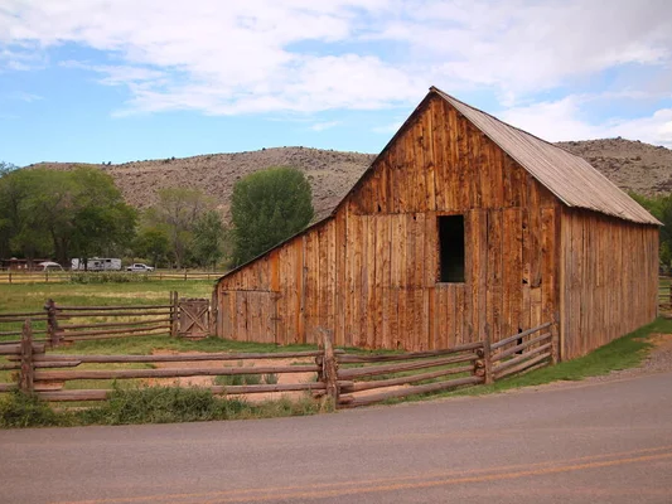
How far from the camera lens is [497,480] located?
638 centimetres

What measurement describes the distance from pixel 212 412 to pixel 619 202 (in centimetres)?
1979

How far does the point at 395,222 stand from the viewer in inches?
755

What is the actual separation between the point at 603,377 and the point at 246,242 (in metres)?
54.1

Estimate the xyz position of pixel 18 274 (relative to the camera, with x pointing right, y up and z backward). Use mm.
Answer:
(-23235, -1613, -49580)

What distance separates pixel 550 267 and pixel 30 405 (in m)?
12.0

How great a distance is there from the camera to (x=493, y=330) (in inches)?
682

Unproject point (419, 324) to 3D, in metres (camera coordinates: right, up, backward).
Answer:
(2.28, -1.99, -18.67)

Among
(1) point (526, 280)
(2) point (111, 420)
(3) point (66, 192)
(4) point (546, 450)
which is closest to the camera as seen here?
(4) point (546, 450)

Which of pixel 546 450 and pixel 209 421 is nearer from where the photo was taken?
pixel 546 450

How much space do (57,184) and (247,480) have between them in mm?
74884

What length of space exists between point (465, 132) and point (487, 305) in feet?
15.0

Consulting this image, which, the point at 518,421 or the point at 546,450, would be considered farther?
the point at 518,421

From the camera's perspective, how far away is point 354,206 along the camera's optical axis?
783 inches

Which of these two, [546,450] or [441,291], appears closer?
[546,450]

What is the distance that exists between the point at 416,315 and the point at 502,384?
5.50 metres

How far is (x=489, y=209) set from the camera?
692 inches

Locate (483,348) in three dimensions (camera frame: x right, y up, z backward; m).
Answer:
(2.89, -1.89, -13.31)

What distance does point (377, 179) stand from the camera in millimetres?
19537

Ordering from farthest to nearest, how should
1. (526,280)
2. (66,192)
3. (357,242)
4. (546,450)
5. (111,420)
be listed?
(66,192), (357,242), (526,280), (111,420), (546,450)

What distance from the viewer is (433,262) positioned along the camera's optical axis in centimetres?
1859

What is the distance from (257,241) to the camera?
6565cm

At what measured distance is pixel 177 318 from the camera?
80.7 ft
